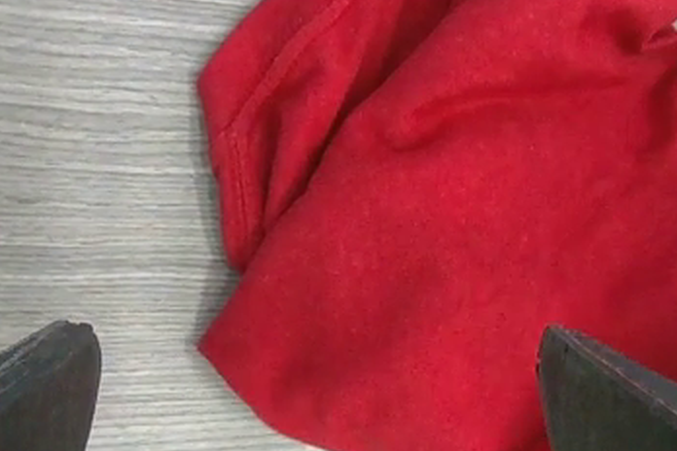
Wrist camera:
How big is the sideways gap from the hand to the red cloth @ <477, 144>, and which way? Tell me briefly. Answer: About 0.056 m to the right.
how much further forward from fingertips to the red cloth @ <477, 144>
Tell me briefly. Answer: That'd be 0.124 m.
